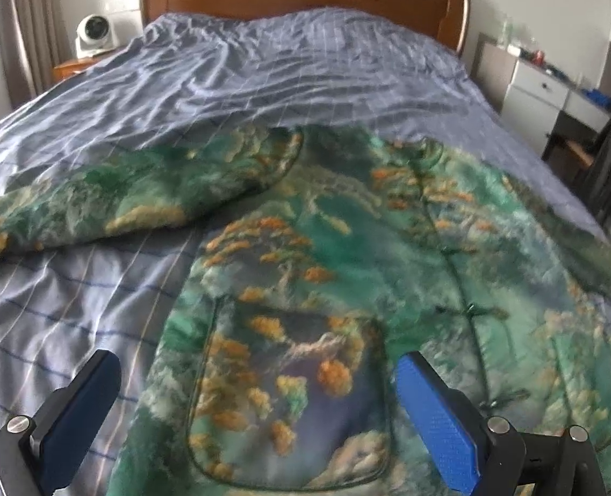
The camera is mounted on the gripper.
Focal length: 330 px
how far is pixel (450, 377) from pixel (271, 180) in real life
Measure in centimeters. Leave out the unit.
28.0
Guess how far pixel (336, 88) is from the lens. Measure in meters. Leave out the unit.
0.813
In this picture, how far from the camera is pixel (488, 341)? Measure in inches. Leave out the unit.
10.0
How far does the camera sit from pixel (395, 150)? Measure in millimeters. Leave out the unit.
506
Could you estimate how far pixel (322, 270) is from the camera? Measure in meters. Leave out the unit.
0.302
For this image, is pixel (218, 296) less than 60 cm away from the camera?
Yes
